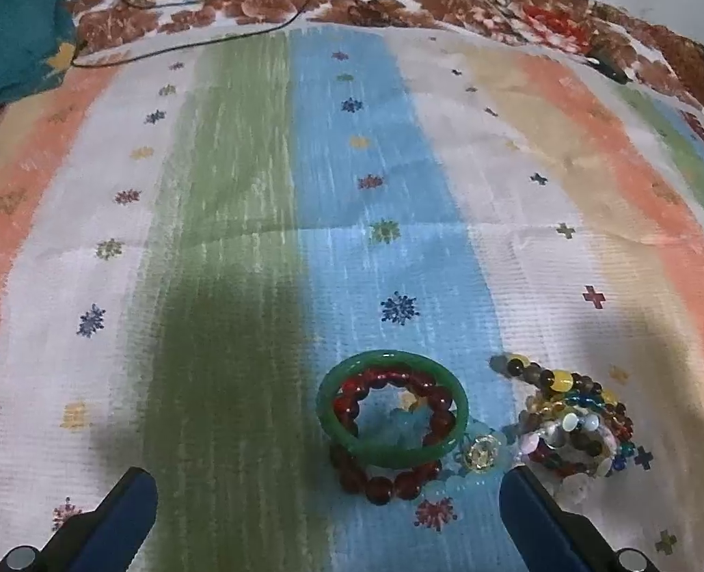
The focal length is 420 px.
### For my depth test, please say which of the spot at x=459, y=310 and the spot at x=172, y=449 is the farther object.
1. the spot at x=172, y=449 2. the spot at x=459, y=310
2

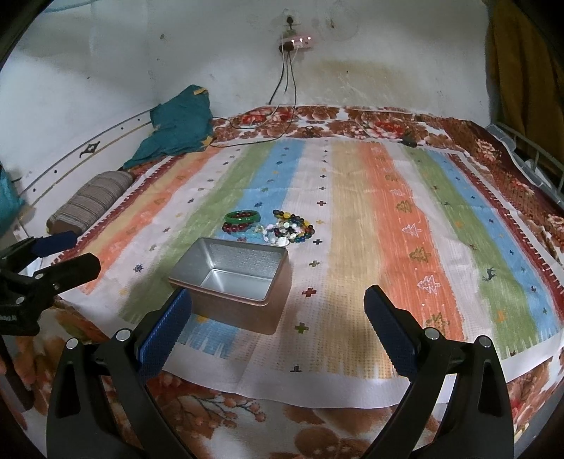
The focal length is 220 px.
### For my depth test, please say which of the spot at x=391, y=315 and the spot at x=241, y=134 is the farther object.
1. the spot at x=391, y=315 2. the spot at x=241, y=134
2

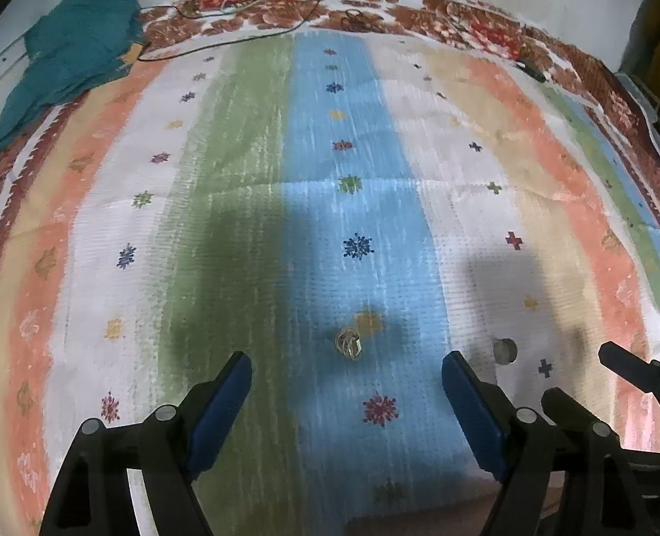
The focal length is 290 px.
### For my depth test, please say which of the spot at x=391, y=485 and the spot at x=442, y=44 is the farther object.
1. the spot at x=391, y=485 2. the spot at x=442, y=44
2

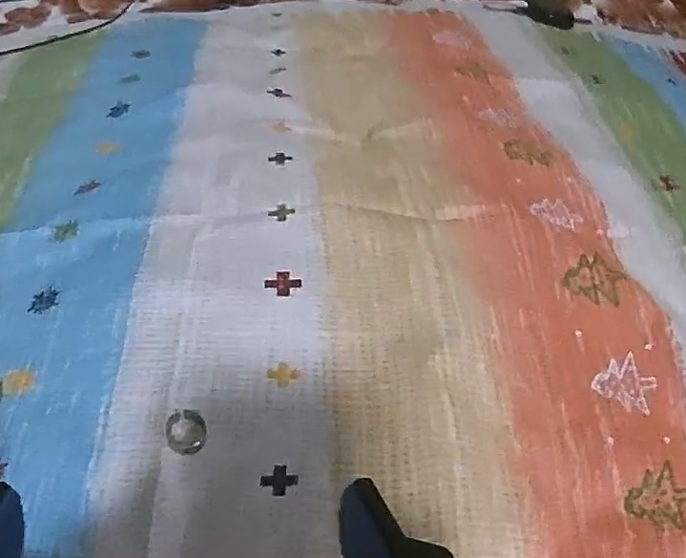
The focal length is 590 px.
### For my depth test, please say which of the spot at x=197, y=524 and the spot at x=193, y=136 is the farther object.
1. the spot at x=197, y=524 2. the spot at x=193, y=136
2

